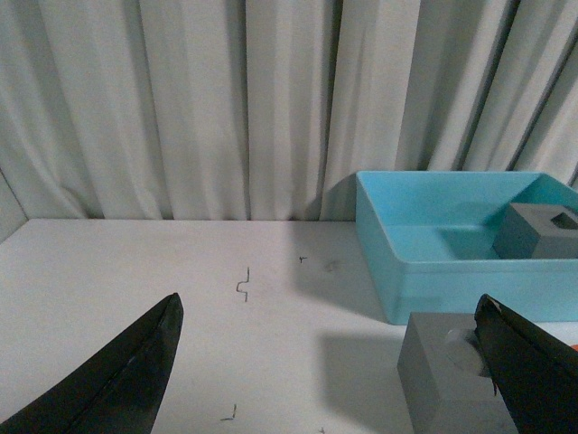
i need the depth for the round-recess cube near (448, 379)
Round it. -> 0.28 m
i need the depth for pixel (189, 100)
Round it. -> 0.51 m
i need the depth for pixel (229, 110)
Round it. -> 0.52 m
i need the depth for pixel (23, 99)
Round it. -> 0.51 m
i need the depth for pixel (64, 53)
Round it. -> 0.47 m
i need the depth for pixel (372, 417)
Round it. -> 0.34 m
